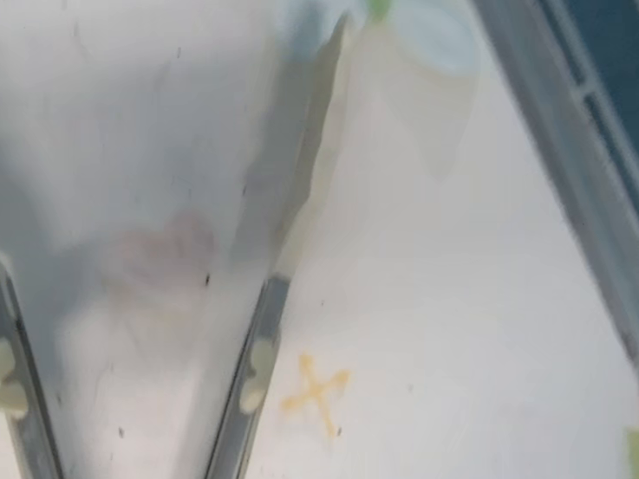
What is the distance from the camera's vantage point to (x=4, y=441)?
0.172 meters

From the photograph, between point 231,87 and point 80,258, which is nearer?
point 80,258

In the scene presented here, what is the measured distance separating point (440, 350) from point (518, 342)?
31 millimetres

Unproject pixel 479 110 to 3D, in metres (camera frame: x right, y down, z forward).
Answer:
(0.062, -0.050, 0.258)

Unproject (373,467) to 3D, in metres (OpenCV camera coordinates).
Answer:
(0.015, 0.072, 0.216)

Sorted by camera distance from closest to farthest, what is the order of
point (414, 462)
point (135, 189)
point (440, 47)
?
point (135, 189), point (414, 462), point (440, 47)

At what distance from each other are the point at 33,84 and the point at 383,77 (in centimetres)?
13.8

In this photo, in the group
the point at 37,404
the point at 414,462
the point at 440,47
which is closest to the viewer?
the point at 37,404

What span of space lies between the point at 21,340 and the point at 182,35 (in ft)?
0.398

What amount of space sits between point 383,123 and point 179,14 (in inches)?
3.54

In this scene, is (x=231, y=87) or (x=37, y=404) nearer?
(x=37, y=404)

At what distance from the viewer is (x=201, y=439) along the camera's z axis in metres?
0.196

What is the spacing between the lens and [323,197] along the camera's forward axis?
0.743 feet

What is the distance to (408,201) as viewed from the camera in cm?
23.9

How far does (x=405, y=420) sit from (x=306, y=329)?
4.5 cm

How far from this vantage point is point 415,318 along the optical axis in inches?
9.11

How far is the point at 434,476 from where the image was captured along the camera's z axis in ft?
0.732

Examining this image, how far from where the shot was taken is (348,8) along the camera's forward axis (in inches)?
9.67

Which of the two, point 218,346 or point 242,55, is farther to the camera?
point 242,55

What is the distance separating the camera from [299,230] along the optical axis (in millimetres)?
221

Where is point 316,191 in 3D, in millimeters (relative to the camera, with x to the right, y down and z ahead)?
(-3, -17, 225)

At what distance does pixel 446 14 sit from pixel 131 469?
208mm

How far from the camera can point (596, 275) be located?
262 mm
